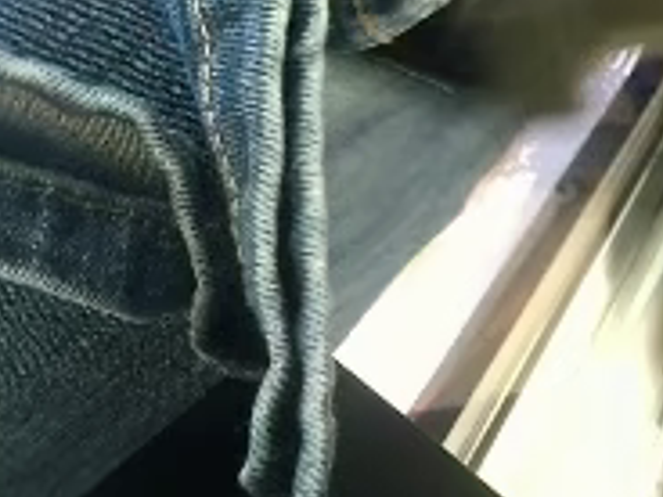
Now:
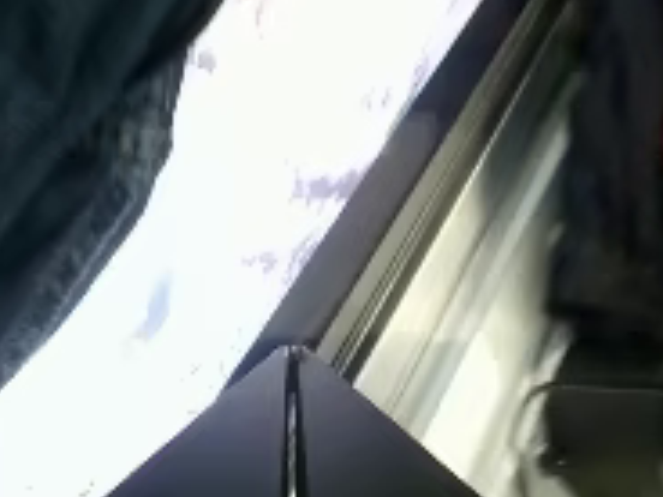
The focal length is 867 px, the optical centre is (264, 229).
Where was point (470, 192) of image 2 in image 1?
[598, 271]
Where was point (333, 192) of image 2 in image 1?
[483, 272]
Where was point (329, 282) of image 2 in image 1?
[482, 345]
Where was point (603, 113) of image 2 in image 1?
out of view
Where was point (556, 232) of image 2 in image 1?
out of view
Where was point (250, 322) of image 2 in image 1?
[421, 374]
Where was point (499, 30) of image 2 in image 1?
[619, 133]
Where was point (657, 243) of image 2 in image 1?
out of view
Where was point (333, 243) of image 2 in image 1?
[484, 313]
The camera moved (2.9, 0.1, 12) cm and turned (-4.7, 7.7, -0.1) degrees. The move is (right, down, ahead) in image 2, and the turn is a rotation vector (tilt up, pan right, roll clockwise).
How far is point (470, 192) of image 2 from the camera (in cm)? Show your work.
Same point in image 1: (598, 271)
Lens distortion: small
Without the rotation = (598, 271) rotated by (4.7, -7.7, 0.1) degrees = (470, 200)
Shift in y = 200 − 192 = 8 px, too small to triangulate
Depth by eye ≈ 50.3 cm
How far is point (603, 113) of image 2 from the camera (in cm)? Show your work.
Same point in image 1: out of view, so can't triangulate
Depth by eye ≈ 53.4 cm
